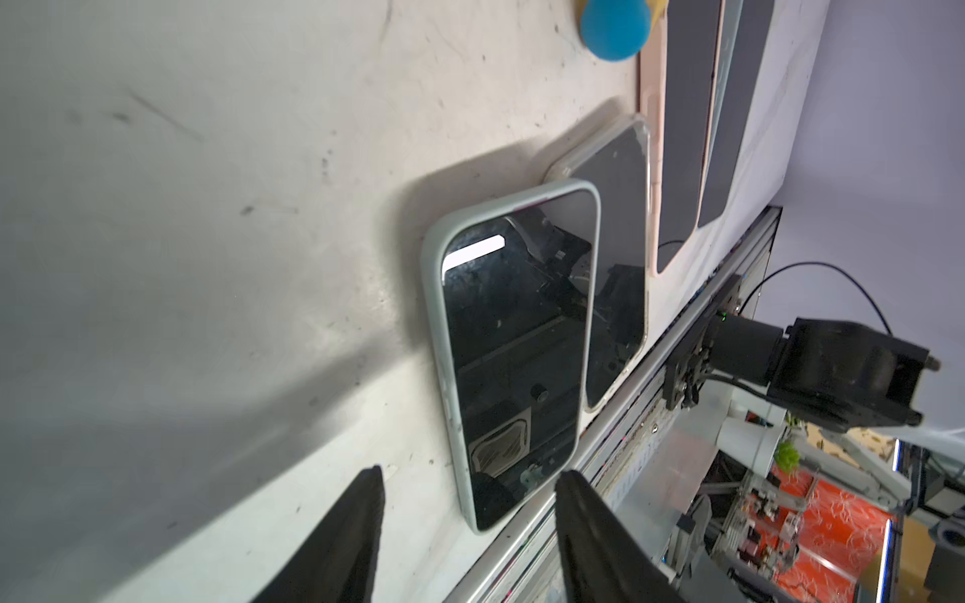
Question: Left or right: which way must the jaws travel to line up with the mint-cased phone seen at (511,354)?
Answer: Easy: right.

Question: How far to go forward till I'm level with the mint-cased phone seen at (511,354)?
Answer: 1.9 in.

